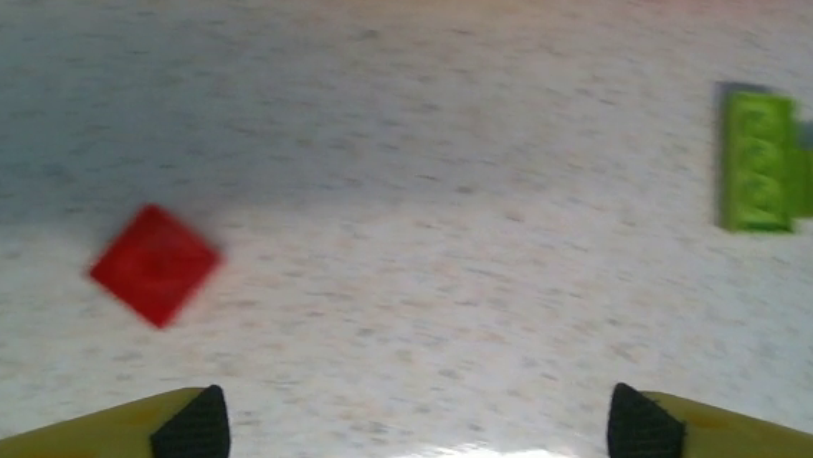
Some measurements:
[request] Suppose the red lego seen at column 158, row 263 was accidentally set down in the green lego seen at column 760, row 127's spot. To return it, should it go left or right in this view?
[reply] left
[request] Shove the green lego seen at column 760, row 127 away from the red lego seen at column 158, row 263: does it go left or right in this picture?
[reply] right
